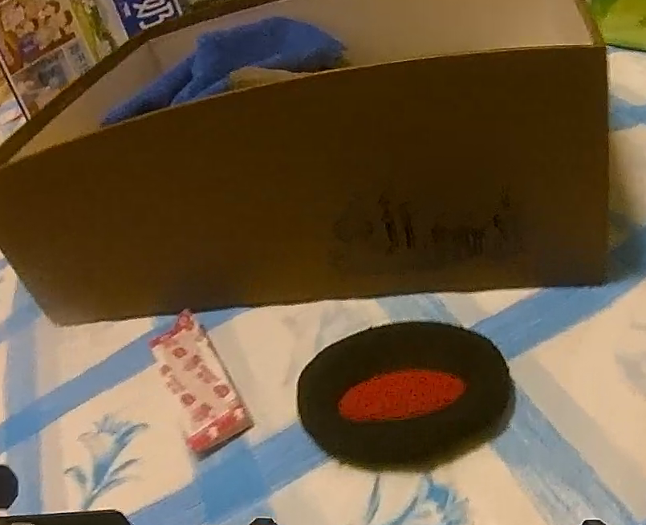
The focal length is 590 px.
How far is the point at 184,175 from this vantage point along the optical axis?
10.77 inches

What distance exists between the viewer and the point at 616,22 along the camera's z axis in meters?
0.473

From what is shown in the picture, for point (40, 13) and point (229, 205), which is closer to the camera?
point (229, 205)

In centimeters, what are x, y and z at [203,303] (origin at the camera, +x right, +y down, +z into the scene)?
(-6.7, 2.1, 33.0)

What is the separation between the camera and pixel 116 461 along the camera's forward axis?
0.875 feet

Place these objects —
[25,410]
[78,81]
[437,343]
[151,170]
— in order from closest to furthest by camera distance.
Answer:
[437,343]
[151,170]
[25,410]
[78,81]

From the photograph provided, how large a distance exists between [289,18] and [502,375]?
0.345 meters

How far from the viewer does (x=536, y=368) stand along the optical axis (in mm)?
232

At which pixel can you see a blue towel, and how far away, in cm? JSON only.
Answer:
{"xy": [237, 59], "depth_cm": 42.0}

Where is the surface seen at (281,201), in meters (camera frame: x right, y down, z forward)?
(-0.019, -0.028, 0.272)

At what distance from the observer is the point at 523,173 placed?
23.4cm

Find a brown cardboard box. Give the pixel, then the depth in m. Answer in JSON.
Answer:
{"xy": [301, 192], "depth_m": 0.266}

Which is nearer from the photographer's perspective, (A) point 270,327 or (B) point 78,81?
(A) point 270,327

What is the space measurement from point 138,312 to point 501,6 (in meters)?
0.329

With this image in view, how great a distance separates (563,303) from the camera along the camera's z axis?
0.840ft

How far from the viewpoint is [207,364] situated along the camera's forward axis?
289mm

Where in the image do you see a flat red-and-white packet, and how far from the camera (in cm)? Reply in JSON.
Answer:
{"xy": [201, 388], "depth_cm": 27.7}

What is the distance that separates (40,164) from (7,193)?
0.123ft

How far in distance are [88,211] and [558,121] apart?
0.230m

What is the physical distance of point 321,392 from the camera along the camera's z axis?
0.247m
